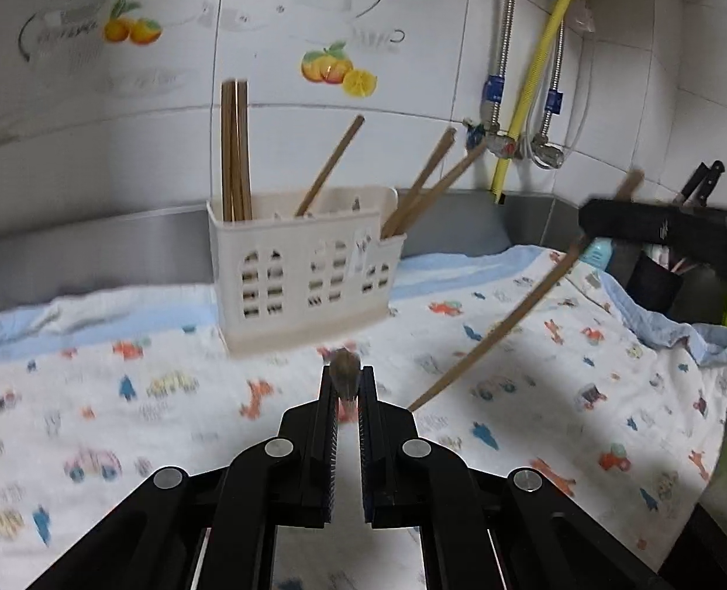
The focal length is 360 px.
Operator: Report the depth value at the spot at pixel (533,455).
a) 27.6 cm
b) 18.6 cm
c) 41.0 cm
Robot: a)
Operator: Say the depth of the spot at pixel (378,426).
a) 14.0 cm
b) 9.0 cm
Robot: b)
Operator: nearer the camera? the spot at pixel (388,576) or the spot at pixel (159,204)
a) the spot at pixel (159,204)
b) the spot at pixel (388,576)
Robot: b)
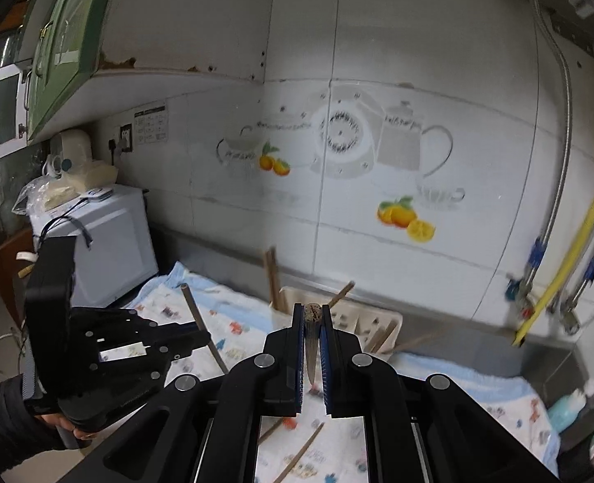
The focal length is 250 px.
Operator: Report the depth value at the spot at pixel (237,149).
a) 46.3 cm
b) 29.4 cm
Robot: a)
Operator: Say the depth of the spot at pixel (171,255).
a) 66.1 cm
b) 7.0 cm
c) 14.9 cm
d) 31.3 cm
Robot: a)
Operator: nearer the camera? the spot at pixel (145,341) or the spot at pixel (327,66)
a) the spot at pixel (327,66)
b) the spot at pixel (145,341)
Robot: b)
